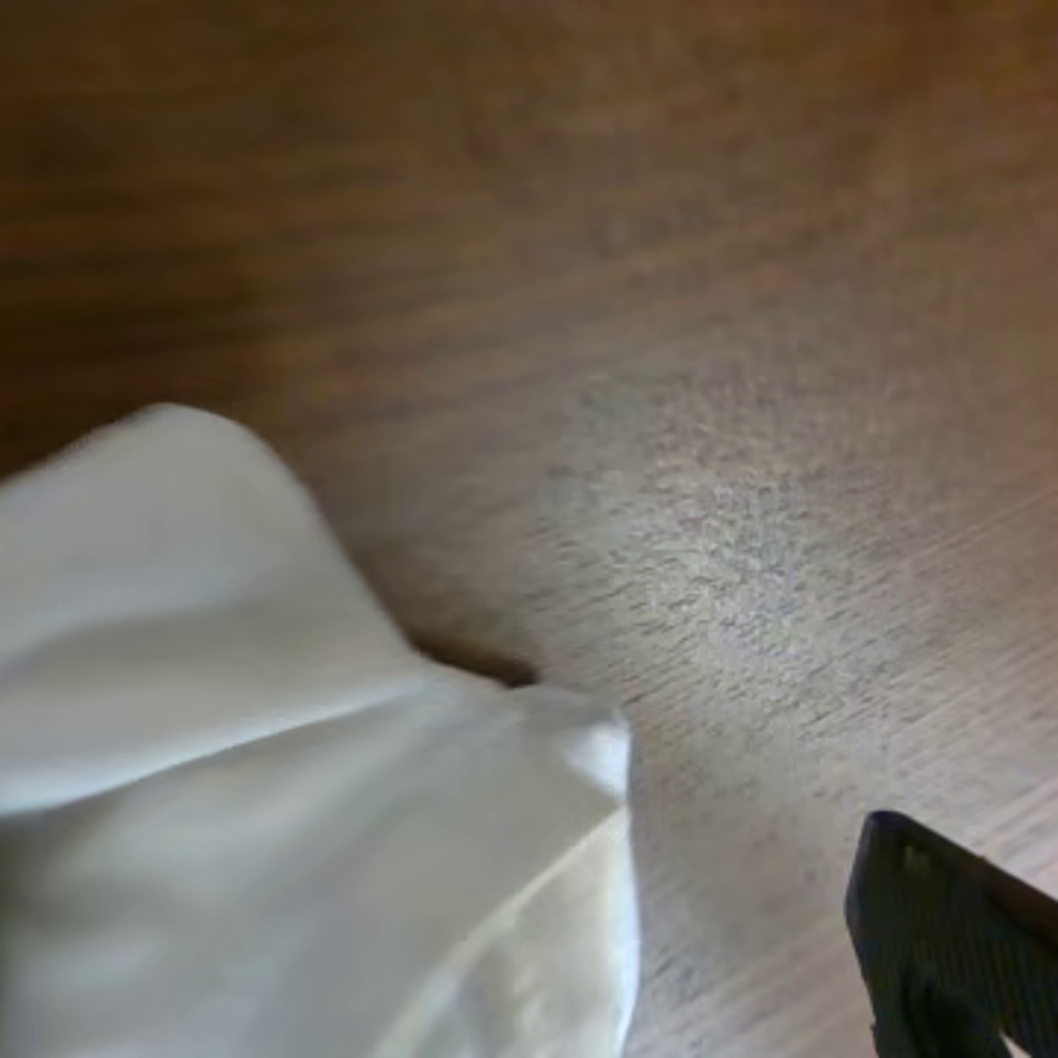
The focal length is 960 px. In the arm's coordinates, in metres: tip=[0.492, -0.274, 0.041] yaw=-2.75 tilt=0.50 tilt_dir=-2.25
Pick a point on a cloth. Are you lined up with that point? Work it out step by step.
Cloth: pixel (298, 827)
Going straight down, the gripper lands at: (306, 735)
Error right in the image ≈ -0.002 m
Error up in the image ≈ -0.012 m
Image right, in the arm's axes = (cos(yaw), sin(yaw)) = (cos(-2.75), sin(-2.75)) = (-0.924, -0.382)
Image up, in the arm's axes = (-sin(yaw), cos(yaw)) = (0.382, -0.924)
Move = error right * image right + error up * image up = -0.002 * (-0.924, -0.382) + (-0.012) * (0.382, -0.924) = (-0.003, 0.012) m
New position = tip + move = (0.492, -0.274) + (-0.003, 0.012) = (0.489, -0.262) m
Length of the move = sqrt((-0.003)^2 + 0.012^2) = 0.012 m
Lined up (within 0.02 m)? 0.012 < 0.02, so yes
